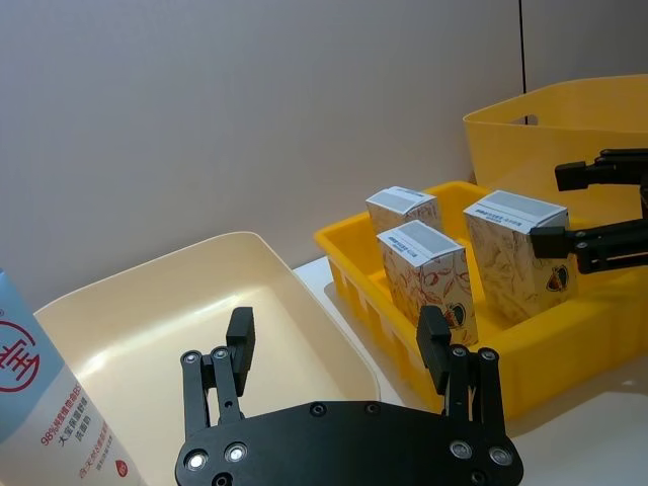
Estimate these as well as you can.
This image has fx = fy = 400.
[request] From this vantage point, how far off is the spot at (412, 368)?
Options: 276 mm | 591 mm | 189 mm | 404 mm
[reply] 276 mm
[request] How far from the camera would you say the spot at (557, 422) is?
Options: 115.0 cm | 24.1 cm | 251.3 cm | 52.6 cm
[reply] 24.1 cm
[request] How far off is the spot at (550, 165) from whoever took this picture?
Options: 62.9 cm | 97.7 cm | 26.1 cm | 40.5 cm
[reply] 40.5 cm
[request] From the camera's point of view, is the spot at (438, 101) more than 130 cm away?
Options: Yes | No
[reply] No
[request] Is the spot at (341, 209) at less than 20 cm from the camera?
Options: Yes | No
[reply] No
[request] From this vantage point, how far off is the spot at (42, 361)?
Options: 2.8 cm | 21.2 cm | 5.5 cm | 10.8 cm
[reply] 21.2 cm
